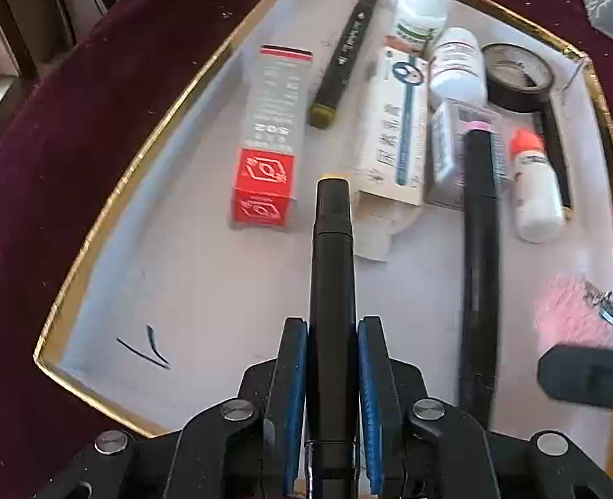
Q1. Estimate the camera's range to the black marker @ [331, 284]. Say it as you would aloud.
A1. five inches

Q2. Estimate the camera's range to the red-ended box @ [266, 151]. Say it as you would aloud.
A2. seven inches

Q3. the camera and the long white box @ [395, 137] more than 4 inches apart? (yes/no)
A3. yes

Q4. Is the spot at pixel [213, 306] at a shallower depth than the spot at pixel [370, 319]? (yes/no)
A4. no

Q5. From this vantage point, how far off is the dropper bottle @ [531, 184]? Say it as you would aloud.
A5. seven inches

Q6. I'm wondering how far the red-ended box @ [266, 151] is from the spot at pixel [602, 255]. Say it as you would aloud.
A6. seven inches

